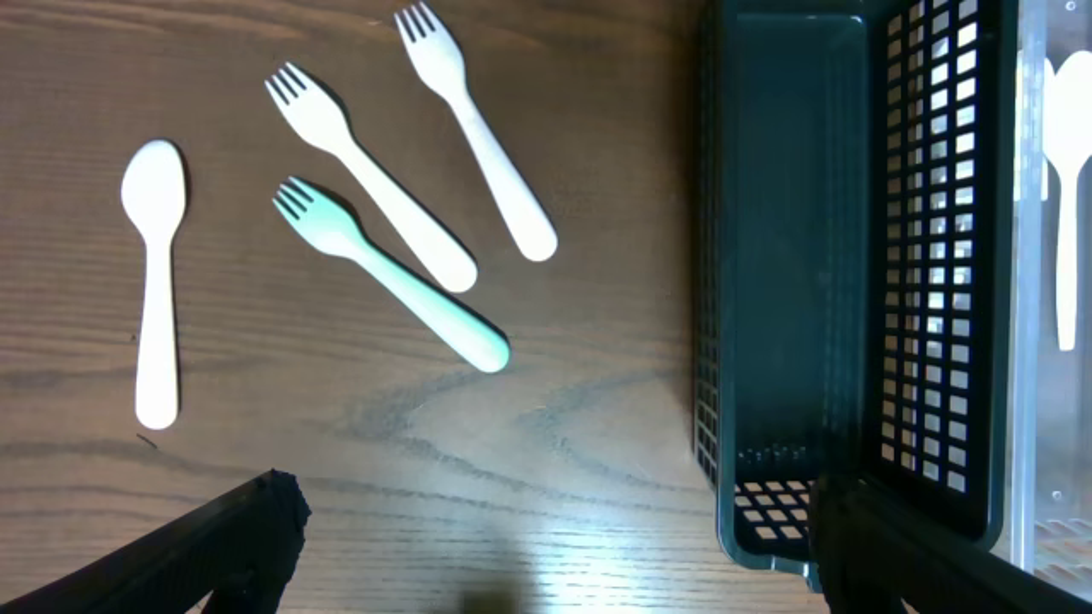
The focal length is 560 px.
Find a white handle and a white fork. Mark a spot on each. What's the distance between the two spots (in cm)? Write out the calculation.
White handle: at (446, 258), depth: about 31.1 cm
White fork: at (313, 113), depth: about 30.2 cm
Offset across the image: about 10.7 cm
Depth offset = 31.1 - 30.2 = 0.9 cm
Total distance = sqrt(offset across the image^2 + depth offset^2) = sqrt(10.7^2 + 0.9^2) = 10.7 cm
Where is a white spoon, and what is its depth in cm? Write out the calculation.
Location: (154, 185)
Edges: (153, 140), (153, 428)
Size in the image = 428 - 140 = 288 px
Physical size: about 16.1 cm
Distance = focal length * physical size / size in the image = 560 * 16.1 / 288 = 31.3 cm
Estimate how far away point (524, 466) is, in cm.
32.2
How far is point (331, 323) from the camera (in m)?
0.31
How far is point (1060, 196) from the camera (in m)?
0.32
